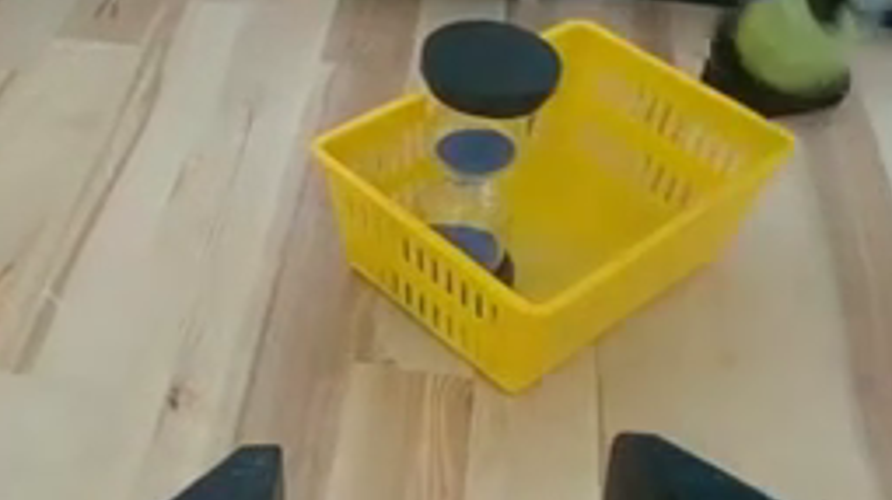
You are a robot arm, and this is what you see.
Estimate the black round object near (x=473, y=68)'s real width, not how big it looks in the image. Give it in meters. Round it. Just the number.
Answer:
0.04
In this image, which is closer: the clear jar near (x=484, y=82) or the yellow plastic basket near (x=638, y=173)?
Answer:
clear jar
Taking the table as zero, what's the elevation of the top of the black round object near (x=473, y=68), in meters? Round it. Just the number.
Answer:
0.10
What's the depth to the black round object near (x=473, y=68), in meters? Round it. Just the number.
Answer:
0.37
